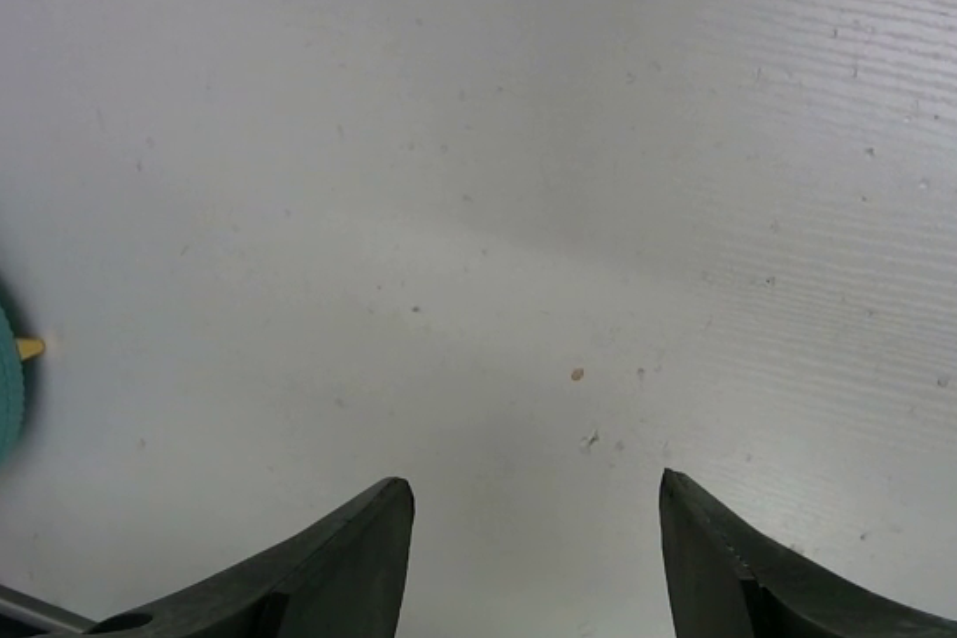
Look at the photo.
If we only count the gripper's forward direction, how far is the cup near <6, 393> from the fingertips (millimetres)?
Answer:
130 millimetres.
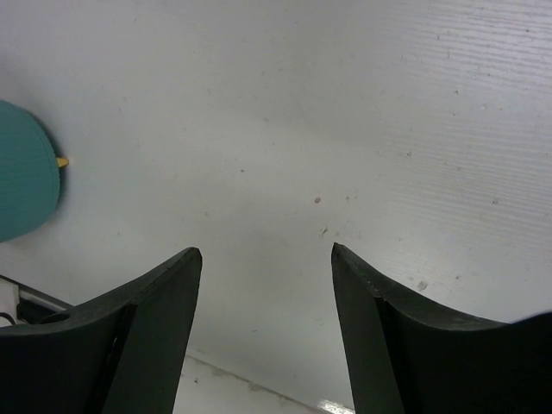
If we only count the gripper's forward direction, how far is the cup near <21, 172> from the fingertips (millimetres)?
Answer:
142 millimetres.
